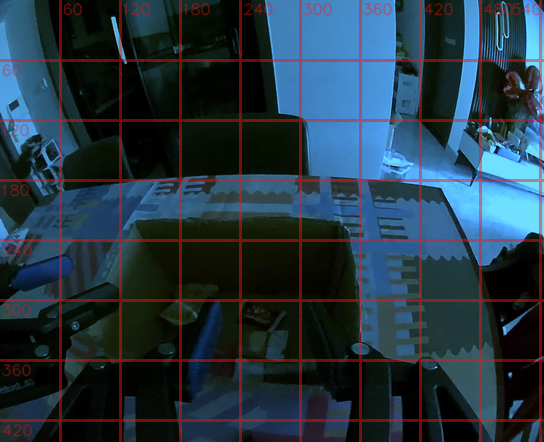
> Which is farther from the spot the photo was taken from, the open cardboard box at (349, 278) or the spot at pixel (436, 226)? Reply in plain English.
Seen from the camera, of the open cardboard box at (349, 278) and the spot at pixel (436, 226) the further one is the spot at pixel (436, 226).
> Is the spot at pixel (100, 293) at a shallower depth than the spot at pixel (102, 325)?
yes
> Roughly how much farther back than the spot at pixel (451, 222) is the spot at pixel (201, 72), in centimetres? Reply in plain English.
The camera's distance to the spot at pixel (201, 72) is greater than its distance to the spot at pixel (451, 222) by 73.0 cm.
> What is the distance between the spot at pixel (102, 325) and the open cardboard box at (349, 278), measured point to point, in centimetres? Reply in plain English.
The distance separating the spot at pixel (102, 325) and the open cardboard box at (349, 278) is roughly 23.1 cm.
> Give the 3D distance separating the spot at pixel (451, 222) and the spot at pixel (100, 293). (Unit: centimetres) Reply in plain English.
In the real scene, the spot at pixel (451, 222) and the spot at pixel (100, 293) are separated by 55.5 cm, point to point.
